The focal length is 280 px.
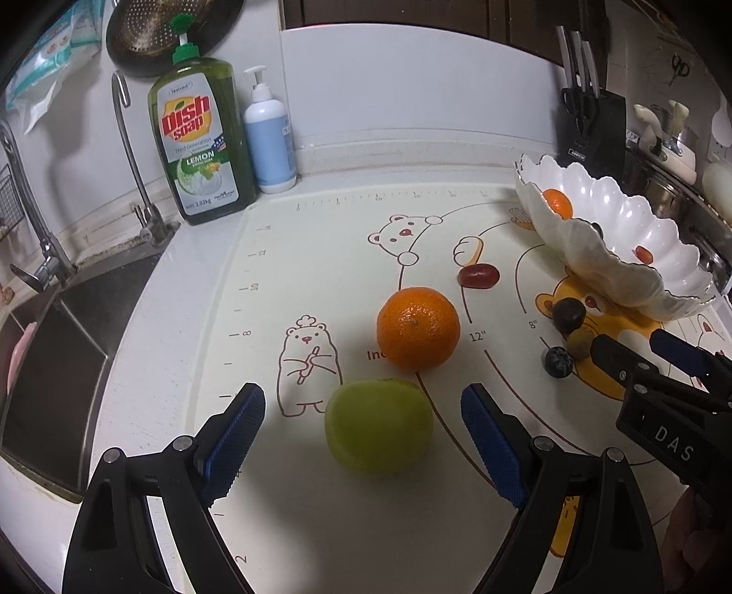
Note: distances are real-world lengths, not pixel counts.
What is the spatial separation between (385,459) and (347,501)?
1.64 inches

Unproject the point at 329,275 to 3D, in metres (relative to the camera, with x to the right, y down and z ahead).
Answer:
(-0.028, -0.029, 0.231)

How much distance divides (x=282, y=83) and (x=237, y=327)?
360mm

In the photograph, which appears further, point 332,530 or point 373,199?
point 373,199

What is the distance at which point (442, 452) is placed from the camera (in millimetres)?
131

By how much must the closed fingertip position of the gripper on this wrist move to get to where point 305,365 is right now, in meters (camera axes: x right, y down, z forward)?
(-0.036, 0.000, 0.043)

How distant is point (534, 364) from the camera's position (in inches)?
6.36

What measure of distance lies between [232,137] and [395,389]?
33.5cm

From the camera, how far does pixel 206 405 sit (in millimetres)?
153

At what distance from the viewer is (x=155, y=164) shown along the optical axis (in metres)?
0.33

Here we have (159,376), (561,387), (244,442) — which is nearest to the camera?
(244,442)

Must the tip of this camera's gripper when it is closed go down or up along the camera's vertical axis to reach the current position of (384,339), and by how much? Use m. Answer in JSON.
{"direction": "up", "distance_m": 0.019}

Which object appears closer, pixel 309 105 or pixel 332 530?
pixel 332 530

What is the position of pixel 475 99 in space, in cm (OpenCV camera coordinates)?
(19.3, -36.3, 35.3)

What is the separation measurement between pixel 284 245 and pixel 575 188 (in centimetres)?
39.9

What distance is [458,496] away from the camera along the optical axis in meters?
0.11

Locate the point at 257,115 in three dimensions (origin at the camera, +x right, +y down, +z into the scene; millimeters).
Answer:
(-134, -247, 276)

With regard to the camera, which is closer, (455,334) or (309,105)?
(455,334)

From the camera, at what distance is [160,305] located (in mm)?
220

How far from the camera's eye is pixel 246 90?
0.28 metres

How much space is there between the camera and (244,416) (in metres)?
0.09

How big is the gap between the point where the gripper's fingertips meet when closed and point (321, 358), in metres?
0.05

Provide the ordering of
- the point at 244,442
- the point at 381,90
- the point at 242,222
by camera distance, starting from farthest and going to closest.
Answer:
the point at 381,90, the point at 242,222, the point at 244,442

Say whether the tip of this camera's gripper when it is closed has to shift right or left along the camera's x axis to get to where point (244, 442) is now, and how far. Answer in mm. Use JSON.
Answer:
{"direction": "left", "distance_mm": 42}

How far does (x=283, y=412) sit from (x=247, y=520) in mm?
68

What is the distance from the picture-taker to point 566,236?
181 mm

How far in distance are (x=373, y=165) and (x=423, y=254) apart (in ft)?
0.82
